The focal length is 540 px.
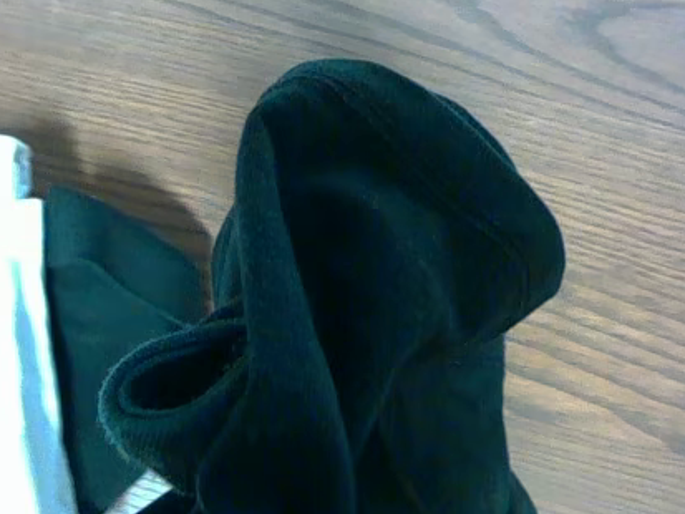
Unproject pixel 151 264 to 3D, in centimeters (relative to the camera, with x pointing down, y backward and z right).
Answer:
(0.3, -23.9, -8.7)

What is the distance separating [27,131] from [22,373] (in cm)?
15.8

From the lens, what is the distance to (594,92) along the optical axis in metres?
0.343

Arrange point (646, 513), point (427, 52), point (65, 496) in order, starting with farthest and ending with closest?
point (427, 52), point (646, 513), point (65, 496)

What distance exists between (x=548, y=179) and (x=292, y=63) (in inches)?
6.58

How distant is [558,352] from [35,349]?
262 millimetres

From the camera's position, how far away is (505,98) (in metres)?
0.335

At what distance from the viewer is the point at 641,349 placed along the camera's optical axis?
310 mm

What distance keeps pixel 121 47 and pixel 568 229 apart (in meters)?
0.287

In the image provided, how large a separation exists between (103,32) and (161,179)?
105mm

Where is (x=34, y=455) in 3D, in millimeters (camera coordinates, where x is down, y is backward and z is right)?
(80, -207, -124)

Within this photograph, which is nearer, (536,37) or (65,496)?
(65,496)

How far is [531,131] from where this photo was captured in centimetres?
33.2

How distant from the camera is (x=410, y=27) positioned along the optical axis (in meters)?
0.339

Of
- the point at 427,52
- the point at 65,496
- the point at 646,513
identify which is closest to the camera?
the point at 65,496

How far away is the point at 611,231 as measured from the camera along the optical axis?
32.4 centimetres

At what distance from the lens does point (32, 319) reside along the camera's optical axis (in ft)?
0.727

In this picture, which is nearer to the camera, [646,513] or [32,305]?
[32,305]

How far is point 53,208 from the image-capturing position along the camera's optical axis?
0.235 meters

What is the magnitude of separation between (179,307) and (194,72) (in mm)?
154

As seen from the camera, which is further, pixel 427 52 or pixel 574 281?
pixel 427 52

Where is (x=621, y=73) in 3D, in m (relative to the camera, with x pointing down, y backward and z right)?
(-0.115, -0.348, 0.173)

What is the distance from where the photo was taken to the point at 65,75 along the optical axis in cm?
30.7
